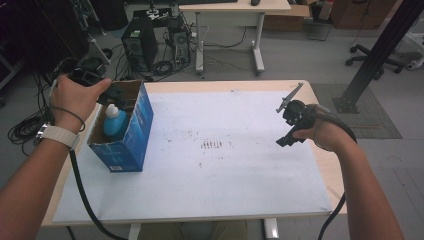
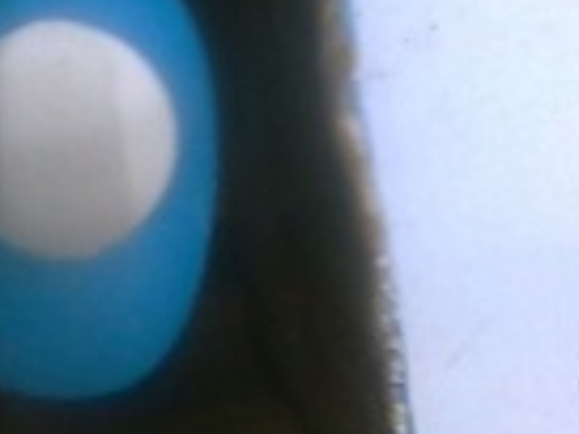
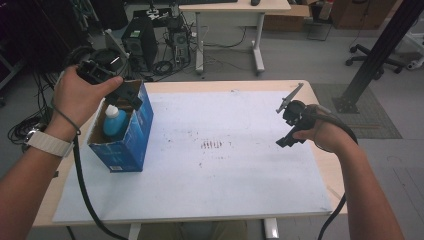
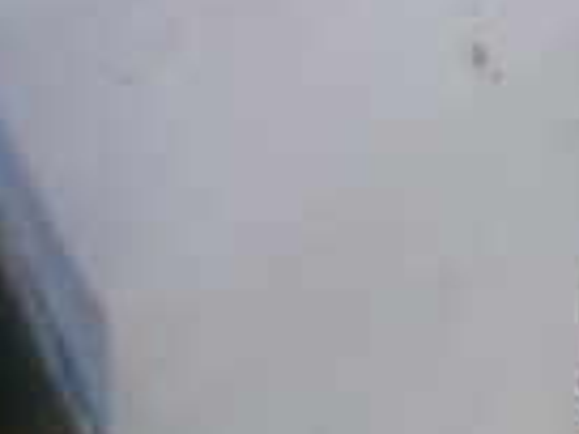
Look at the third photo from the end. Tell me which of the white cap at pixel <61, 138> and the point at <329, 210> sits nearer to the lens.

white cap at pixel <61, 138>

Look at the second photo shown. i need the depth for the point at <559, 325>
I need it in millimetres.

363

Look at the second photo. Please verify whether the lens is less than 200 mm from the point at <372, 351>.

yep

